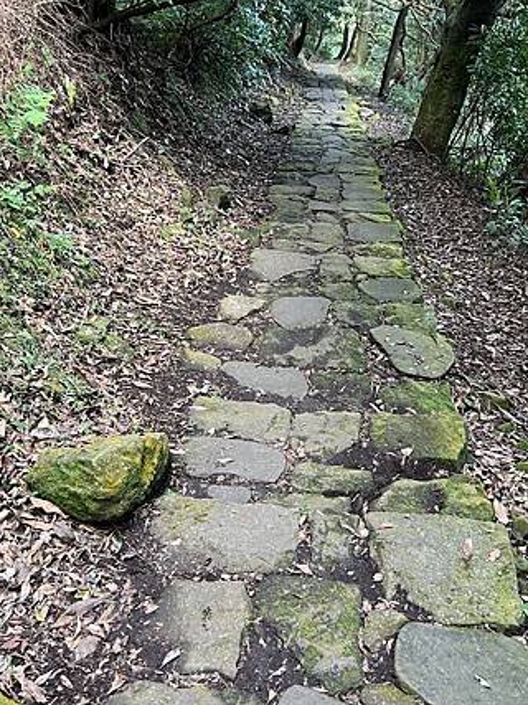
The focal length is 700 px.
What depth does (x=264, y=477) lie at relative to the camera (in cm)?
251

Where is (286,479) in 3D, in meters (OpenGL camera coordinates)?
(0.08, -0.45, -2.50)

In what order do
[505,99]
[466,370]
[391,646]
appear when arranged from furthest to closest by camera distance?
[505,99] > [466,370] > [391,646]

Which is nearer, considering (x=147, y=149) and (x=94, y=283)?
(x=94, y=283)

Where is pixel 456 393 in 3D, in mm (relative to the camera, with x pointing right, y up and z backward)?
(886, -189, -3191)

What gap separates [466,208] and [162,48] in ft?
10.3

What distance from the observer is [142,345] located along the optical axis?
3.23 meters

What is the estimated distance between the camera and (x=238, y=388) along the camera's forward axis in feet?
9.98

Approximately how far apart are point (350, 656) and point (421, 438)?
1.07m

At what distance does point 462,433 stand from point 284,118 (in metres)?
7.66

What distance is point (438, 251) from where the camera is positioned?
5048mm

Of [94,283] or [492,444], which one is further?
[94,283]

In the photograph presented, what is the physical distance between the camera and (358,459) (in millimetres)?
2633

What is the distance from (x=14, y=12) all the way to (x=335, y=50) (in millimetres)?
21982

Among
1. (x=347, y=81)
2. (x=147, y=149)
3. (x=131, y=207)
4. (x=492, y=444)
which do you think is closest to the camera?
(x=492, y=444)

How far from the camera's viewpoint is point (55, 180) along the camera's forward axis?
12.2 feet

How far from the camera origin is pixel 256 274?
419cm

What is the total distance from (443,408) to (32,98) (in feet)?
8.57

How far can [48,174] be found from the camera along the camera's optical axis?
3703mm

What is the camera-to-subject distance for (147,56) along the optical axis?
603 cm

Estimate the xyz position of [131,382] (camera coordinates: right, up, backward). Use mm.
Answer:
(-554, -123, -2959)

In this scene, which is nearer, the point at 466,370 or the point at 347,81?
the point at 466,370

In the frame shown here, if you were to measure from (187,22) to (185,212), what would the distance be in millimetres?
2871
